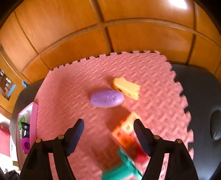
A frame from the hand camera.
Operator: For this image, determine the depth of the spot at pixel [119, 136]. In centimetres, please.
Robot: about 13.9cm
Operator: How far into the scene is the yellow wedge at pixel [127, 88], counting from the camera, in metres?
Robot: about 0.181m
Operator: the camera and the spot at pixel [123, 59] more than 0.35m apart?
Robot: no
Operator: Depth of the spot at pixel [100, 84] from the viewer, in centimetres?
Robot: about 23.8cm
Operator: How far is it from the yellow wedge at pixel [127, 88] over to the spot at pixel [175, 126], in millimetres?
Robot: about 141mm
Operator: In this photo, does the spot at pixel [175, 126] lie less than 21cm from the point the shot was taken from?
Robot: yes
